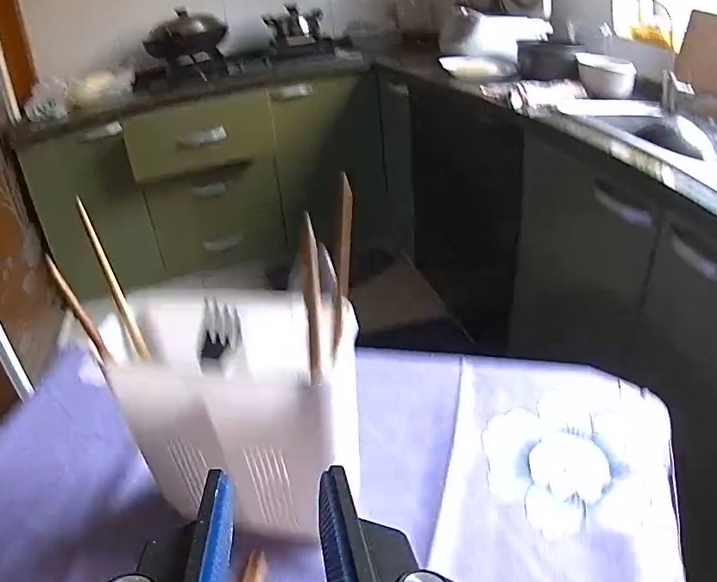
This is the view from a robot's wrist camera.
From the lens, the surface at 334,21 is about 214.9 centimetres away.
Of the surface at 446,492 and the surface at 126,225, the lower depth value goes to the surface at 446,492.
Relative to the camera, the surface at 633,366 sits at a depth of 84.7 centimetres.
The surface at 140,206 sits 174.9 centimetres from the camera.
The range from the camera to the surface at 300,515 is 31.5 centimetres.
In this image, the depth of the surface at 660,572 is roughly 28.9 centimetres.
